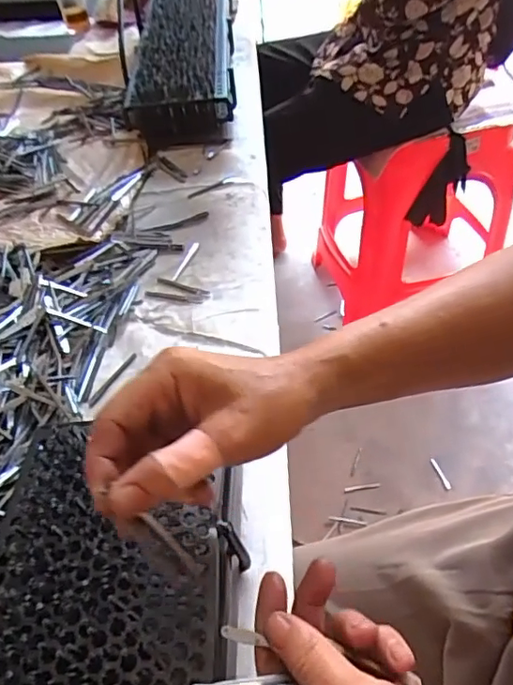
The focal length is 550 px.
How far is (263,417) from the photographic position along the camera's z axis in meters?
0.266

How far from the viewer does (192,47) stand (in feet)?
2.715

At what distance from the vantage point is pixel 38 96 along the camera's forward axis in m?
0.940

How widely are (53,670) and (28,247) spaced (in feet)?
1.560

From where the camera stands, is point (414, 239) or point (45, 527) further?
point (414, 239)

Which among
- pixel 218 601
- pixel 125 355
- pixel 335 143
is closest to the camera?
pixel 218 601

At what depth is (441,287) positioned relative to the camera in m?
0.348

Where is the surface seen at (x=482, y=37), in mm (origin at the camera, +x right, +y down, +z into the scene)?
(372, -502, 904)

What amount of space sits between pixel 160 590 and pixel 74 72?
971 millimetres

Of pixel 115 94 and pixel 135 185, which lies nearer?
pixel 135 185

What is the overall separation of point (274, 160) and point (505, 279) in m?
0.791

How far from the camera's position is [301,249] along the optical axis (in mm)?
1905

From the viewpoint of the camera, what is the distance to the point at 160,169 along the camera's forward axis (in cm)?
76.9

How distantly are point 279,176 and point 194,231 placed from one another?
0.503m

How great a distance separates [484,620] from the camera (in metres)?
0.369

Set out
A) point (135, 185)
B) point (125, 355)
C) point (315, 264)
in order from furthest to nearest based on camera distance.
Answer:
point (315, 264) > point (135, 185) > point (125, 355)

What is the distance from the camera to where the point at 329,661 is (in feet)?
0.762

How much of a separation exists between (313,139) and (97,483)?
91.0 cm

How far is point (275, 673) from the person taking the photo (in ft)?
0.816

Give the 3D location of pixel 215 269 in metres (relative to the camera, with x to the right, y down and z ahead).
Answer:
(-0.045, -0.080, 0.605)

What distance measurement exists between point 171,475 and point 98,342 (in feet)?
1.059

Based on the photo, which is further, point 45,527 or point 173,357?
point 45,527

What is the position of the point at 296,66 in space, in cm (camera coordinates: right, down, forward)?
(9.1, -62.4, 125.0)
